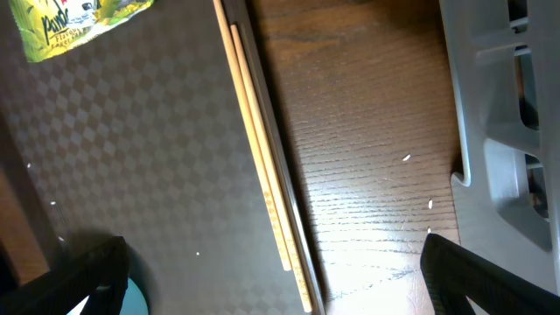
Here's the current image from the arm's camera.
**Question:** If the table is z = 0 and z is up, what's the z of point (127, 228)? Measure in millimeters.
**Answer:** 0 mm

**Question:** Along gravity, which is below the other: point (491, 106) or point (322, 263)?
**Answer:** point (322, 263)

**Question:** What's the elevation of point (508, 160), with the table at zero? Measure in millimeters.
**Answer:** 66 mm

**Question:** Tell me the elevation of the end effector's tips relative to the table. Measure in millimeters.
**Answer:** 132 mm

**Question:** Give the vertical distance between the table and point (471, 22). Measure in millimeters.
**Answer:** 60 mm

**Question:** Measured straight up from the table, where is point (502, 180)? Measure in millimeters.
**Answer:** 63 mm

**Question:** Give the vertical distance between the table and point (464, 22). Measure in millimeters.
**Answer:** 57 mm

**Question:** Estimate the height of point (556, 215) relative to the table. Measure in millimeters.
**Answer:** 102 mm

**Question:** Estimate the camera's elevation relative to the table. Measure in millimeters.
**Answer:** 211 mm

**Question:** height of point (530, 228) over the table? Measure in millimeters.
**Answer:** 84 mm

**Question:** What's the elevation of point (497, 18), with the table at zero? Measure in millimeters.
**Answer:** 72 mm

